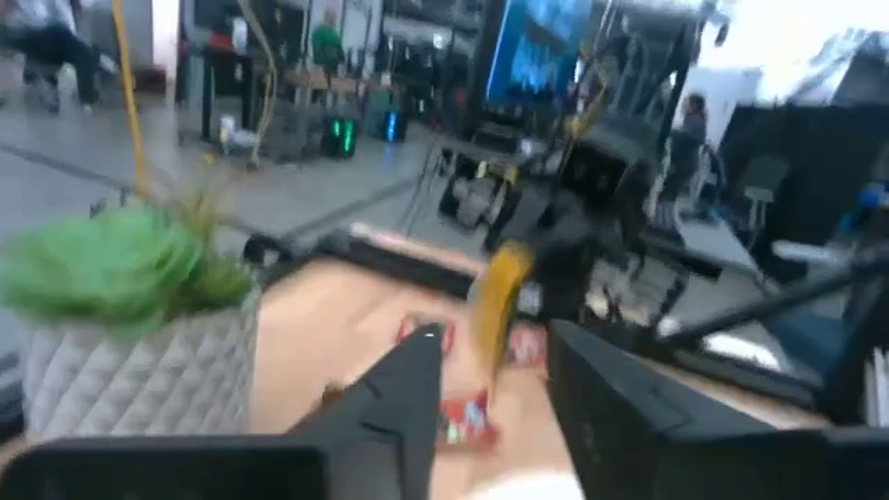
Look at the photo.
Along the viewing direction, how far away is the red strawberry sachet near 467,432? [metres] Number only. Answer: 0.396
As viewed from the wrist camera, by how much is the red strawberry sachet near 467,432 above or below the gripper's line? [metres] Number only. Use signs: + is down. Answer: +0.228
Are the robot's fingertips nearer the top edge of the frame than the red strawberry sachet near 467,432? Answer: yes
